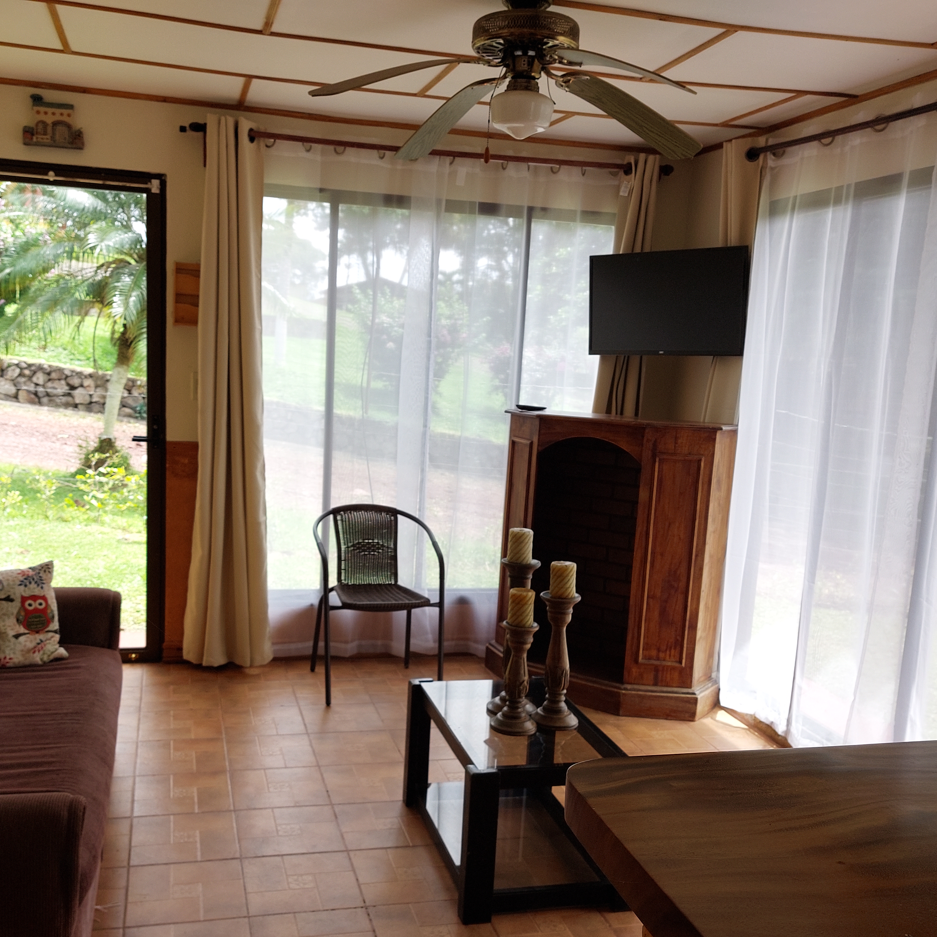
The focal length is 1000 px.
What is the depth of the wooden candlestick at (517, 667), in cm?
276.4
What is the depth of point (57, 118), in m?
3.970
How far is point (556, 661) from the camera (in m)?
2.797
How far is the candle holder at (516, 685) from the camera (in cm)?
277.2
